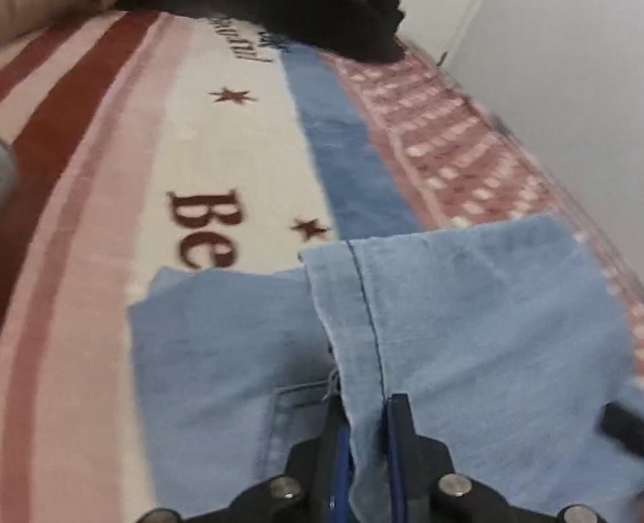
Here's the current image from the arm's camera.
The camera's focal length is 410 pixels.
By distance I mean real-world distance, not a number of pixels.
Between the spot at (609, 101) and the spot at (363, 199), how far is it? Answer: ~1.8m
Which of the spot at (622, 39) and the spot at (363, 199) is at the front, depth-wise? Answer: the spot at (363, 199)
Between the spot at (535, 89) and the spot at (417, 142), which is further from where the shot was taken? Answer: the spot at (535, 89)
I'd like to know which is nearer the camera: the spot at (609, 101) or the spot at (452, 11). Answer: the spot at (609, 101)
